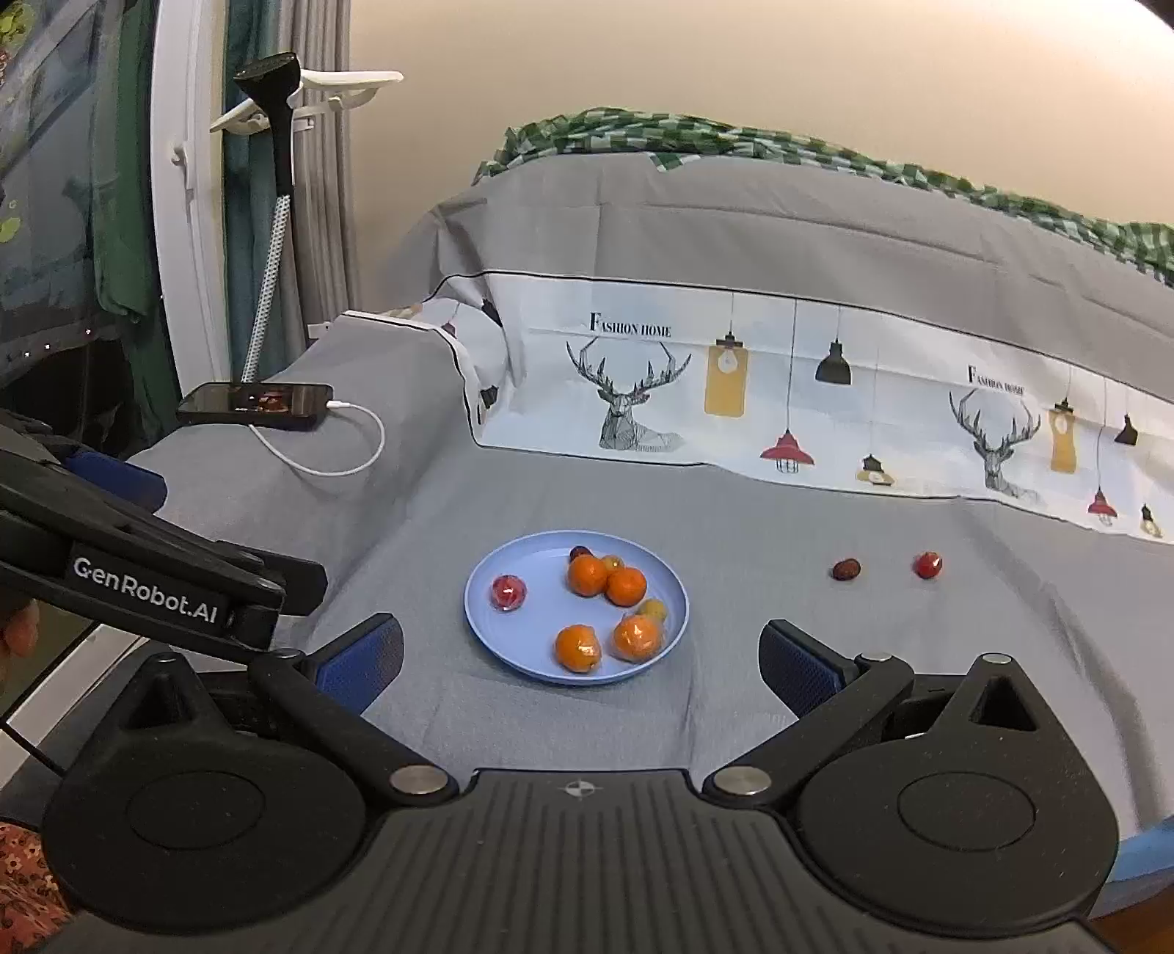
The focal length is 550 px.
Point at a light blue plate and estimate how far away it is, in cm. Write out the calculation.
Location: (519, 637)
Endpoints: (465, 607), (688, 607)
Apparent span = 688 - 465 = 223 px
Real span ≈ 19.8 cm
Distance = focal length · real span / apparent span = 550 · 19.8 / 223 = 48.8 cm
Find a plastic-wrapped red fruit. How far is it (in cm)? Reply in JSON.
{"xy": [507, 591], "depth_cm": 48.4}
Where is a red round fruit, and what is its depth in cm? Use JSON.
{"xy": [927, 568], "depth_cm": 53.2}
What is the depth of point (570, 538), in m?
0.56
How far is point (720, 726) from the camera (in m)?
0.38
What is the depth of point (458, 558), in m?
0.56
